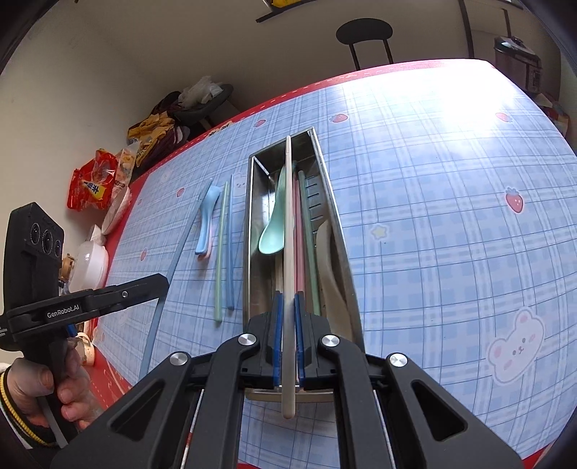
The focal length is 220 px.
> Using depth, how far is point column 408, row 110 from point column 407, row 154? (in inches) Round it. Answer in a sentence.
The actual distance between point column 408, row 110 and point column 407, row 154 is close to 4 inches.
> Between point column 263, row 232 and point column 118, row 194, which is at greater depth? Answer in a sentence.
Of point column 263, row 232 and point column 118, row 194, the more distant from the viewpoint is point column 118, row 194.
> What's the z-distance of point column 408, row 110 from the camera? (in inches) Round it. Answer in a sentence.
The camera depth at point column 408, row 110 is 10 inches.
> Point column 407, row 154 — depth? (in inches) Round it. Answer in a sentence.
Seen from the camera, point column 407, row 154 lies at a depth of 9 inches.
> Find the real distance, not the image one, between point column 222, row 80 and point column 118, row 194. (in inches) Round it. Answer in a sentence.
Measured in 3D, the distance from point column 222, row 80 to point column 118, row 194 is 33 inches.
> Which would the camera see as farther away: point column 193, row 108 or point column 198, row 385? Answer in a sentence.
Of point column 193, row 108 and point column 198, row 385, the one sitting further away is point column 193, row 108.
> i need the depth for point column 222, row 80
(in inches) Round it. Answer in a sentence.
Relative to the camera, point column 222, row 80 sits at a depth of 38 inches.
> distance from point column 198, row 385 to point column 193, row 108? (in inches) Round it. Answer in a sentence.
Going straight from point column 198, row 385 to point column 193, row 108 covers 45 inches.
